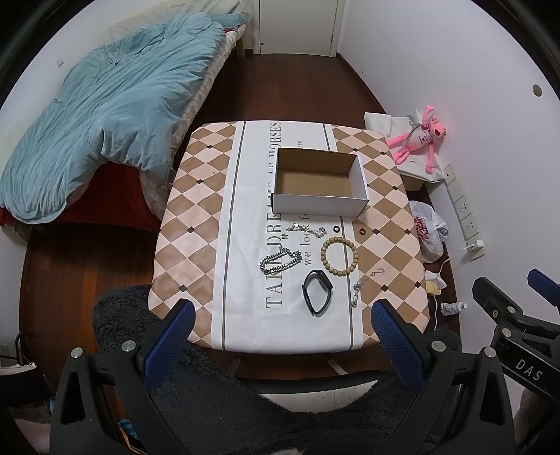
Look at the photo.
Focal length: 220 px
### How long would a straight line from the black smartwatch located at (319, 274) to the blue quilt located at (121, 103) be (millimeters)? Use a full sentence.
Taking depth into account, the black smartwatch located at (319, 274) and the blue quilt located at (121, 103) are 640 millimeters apart.

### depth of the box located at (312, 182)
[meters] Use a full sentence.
The distance between the lens and the box located at (312, 182) is 0.461 meters.

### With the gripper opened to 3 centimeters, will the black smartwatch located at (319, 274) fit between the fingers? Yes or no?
No.

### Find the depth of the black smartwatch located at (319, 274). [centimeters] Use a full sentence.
The estimated depth of the black smartwatch located at (319, 274) from the camera is 36.4 centimeters.

